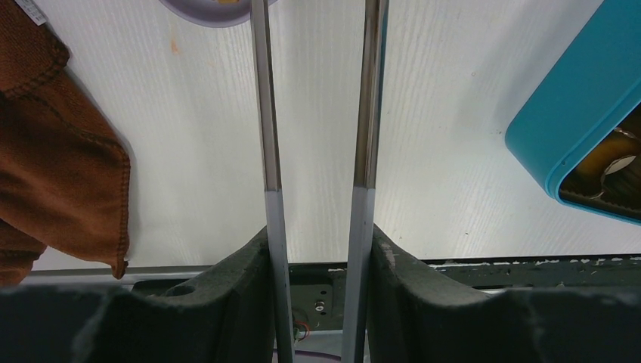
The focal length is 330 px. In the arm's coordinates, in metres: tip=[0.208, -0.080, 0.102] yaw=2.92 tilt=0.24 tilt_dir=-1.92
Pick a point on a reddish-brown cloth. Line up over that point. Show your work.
Reddish-brown cloth: pixel (63, 155)
Where the gripper would land: (317, 127)
Offset right in the picture ~ -0.163 m
Offset up in the picture ~ -0.004 m
Picture right, in the arm's axes = (cos(yaw), sin(yaw)) = (cos(2.92), sin(2.92)) = (-0.976, 0.220)
Picture up, in the arm's axes = (-sin(yaw), cos(yaw)) = (-0.220, -0.976)
Move = offset right * picture right + offset up * picture up = -0.163 * (-0.976, 0.220) + (-0.004) * (-0.220, -0.976) = (0.160, -0.032) m
New position = tip + move = (0.208, -0.080) + (0.160, -0.032) = (0.368, -0.112) m
Length of the move = sqrt(0.160**2 + (-0.032)**2) = 0.163 m
Already lined up (within 0.02 m)? 0.163 >= 0.02, so no
